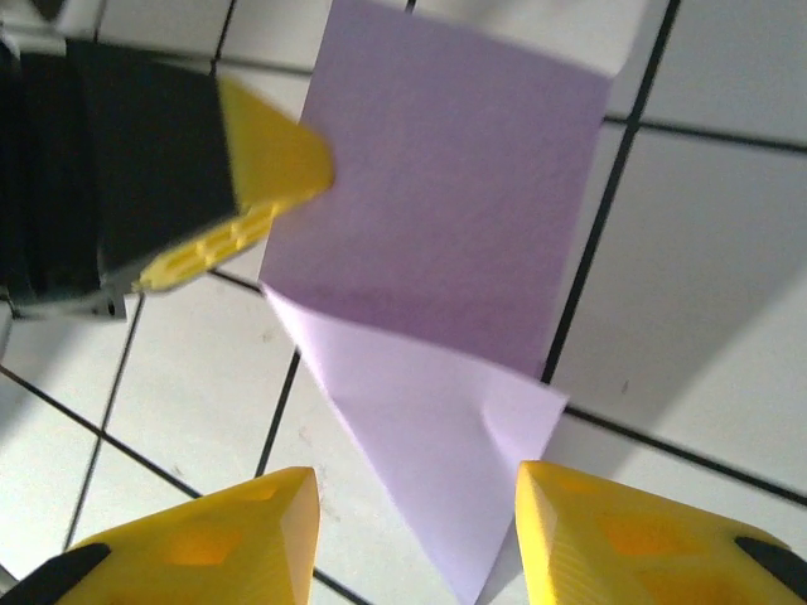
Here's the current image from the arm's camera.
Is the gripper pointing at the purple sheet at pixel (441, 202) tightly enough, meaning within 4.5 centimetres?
Yep.

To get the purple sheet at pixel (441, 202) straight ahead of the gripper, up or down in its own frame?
Up.

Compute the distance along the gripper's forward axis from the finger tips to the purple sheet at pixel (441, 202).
Roughly 9.1 centimetres.

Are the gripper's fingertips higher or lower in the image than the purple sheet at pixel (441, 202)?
Lower.

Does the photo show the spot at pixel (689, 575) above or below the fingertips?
Below.

